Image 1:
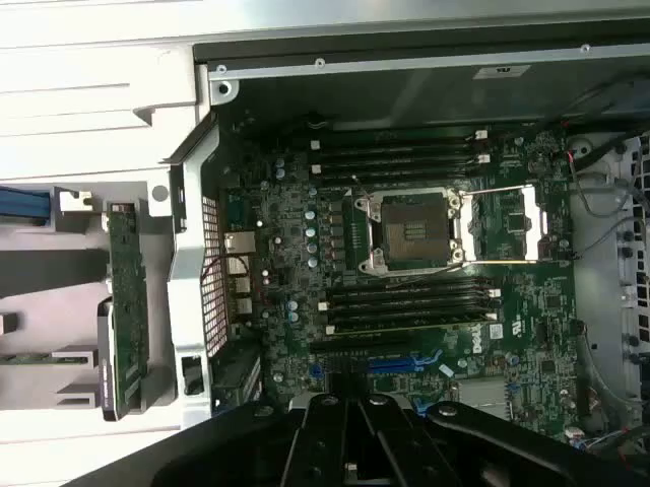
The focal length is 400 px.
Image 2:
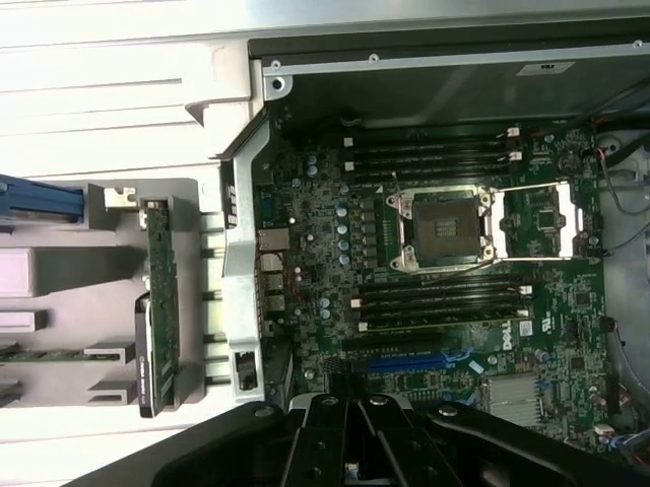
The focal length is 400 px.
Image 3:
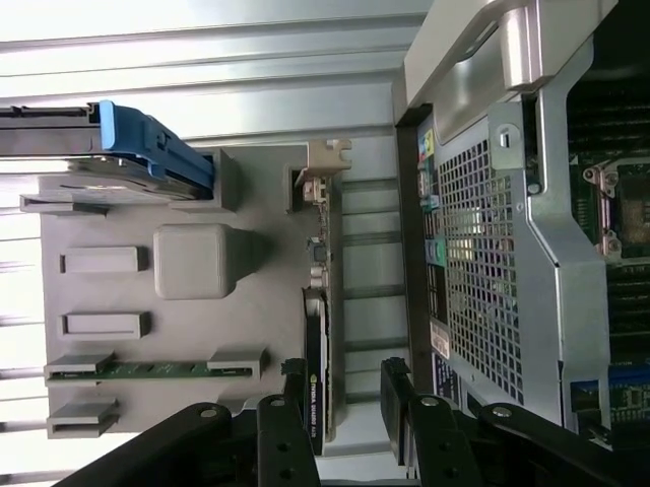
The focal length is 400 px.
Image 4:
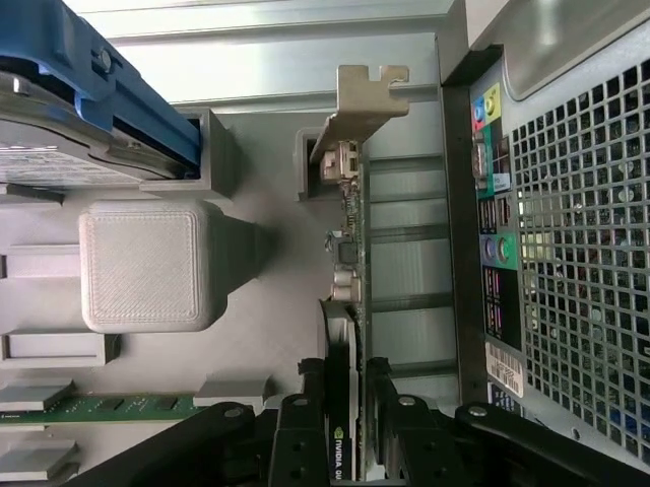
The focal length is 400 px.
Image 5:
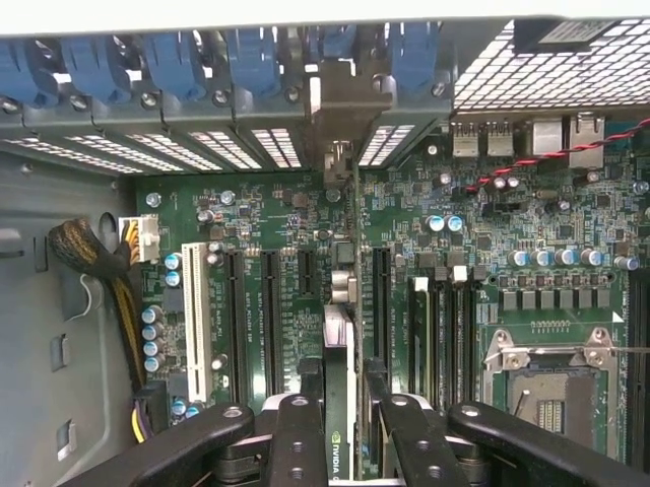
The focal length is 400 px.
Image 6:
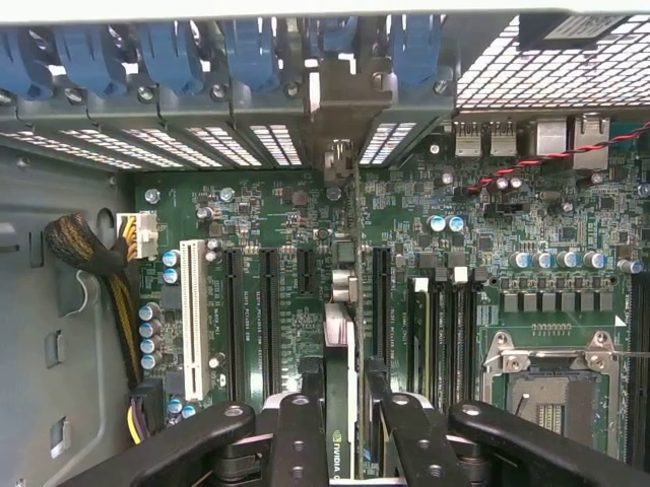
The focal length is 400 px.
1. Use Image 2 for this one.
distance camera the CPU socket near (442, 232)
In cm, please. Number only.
35
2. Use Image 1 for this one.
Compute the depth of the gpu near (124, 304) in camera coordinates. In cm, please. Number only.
30
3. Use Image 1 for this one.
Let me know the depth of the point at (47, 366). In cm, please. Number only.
34
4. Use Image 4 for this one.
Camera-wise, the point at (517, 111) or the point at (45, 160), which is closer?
point at (45, 160)
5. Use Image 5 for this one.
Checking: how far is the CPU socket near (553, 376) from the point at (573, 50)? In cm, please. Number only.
19
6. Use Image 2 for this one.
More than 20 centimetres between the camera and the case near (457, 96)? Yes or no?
yes
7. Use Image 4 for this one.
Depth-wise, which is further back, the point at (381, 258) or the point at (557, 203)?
point at (381, 258)
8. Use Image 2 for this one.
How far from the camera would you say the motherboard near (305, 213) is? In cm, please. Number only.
35
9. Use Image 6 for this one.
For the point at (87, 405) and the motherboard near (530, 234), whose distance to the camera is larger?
motherboard near (530, 234)
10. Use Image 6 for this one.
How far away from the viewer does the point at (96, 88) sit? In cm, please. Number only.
10
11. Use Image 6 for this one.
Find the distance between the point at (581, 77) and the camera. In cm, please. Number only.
14
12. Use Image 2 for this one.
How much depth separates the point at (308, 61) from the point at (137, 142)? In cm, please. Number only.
17
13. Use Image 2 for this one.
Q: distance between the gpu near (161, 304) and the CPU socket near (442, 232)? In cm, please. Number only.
24
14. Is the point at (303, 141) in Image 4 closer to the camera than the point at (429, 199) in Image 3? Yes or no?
yes
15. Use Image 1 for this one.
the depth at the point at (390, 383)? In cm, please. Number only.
36
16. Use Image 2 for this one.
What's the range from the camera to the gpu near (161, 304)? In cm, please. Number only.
30
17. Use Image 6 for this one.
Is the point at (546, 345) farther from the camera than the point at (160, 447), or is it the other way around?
point at (546, 345)
